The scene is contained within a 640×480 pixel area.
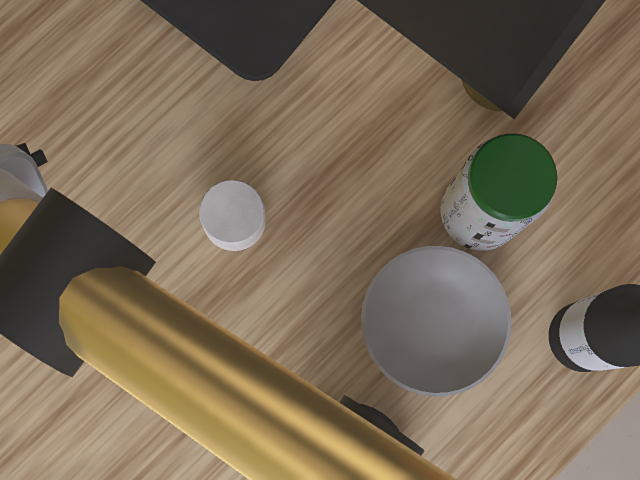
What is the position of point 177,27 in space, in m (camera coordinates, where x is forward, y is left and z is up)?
(0.964, 0.125, 0.186)

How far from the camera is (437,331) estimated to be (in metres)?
0.933

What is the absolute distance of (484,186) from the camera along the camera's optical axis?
803mm

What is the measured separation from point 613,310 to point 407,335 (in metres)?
0.204

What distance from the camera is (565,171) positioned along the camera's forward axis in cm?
96.0

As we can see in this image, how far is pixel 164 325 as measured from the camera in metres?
0.561

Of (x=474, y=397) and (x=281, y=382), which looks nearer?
(x=281, y=382)

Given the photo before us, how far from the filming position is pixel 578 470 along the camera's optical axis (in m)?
1.768

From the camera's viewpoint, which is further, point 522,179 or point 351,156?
point 351,156

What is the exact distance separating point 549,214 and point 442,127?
120 millimetres

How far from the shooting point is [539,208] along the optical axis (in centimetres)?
80.1

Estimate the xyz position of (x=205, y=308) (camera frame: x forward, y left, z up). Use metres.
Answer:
(0.935, 0.097, -0.058)

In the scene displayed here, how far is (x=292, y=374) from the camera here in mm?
554

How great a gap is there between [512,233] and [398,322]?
0.136 meters

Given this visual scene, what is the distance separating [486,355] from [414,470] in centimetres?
42.2

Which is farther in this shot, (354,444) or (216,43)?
(216,43)

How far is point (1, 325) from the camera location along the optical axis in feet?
1.892
